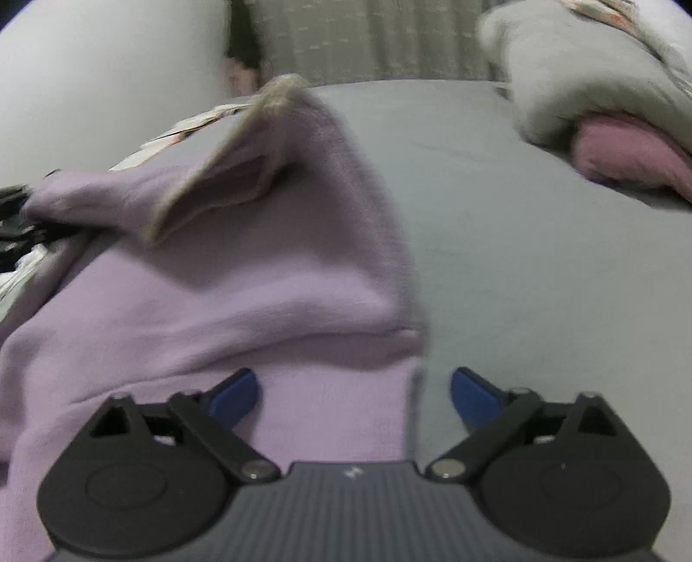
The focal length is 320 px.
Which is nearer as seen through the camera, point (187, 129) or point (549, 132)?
point (549, 132)

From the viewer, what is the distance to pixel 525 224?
0.748 feet

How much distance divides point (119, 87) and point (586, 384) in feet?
7.384

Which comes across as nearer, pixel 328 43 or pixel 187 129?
pixel 187 129

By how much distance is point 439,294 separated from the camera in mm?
179

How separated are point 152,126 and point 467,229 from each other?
2163 mm

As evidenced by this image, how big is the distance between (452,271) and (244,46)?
245.9 cm

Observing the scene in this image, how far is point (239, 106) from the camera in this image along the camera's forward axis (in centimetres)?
112.0

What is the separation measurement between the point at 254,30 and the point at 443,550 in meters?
2.681

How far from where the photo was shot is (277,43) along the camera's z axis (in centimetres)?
182.4

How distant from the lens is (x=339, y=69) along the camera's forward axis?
6.179ft

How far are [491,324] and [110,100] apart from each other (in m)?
2.151

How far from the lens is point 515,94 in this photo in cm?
36.0

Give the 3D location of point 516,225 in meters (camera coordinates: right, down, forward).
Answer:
(0.130, -0.058, 0.227)

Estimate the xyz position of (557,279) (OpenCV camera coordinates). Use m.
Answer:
(0.129, -0.012, 0.175)

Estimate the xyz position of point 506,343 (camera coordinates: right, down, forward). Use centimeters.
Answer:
(7.6, 2.2, 14.6)

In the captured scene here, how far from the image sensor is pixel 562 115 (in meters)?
0.281

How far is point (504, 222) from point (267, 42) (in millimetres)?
2618

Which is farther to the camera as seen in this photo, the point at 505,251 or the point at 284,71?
the point at 284,71

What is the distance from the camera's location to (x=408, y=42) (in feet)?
5.217

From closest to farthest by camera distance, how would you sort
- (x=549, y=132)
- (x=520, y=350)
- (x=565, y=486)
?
(x=565, y=486)
(x=520, y=350)
(x=549, y=132)

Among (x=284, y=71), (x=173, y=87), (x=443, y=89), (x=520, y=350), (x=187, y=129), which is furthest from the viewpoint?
(x=284, y=71)

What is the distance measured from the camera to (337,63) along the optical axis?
1854 mm
